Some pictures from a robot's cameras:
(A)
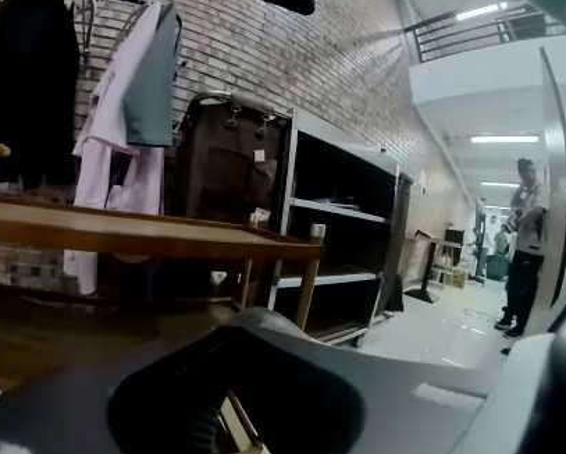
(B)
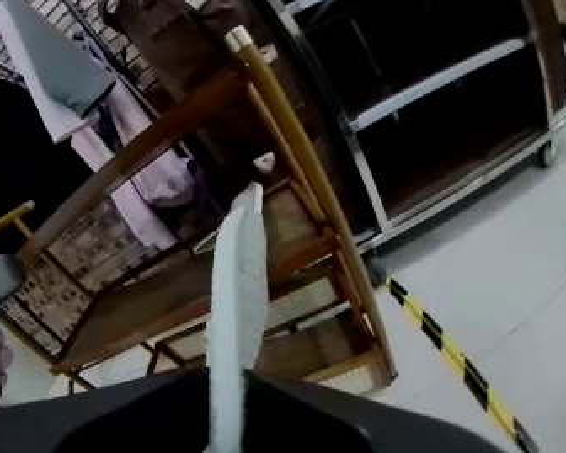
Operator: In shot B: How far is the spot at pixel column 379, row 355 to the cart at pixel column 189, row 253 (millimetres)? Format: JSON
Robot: {"answer_mm": 477}
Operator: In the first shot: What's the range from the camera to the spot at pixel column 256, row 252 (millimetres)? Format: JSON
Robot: {"answer_mm": 254}
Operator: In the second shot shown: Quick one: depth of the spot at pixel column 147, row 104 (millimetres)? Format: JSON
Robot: {"answer_mm": 580}
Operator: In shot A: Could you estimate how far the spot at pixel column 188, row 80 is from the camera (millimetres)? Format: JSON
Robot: {"answer_mm": 810}
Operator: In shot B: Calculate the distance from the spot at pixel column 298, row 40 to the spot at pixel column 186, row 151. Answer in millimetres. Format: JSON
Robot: {"answer_mm": 381}
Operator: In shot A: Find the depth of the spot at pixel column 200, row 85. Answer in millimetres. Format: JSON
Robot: {"answer_mm": 855}
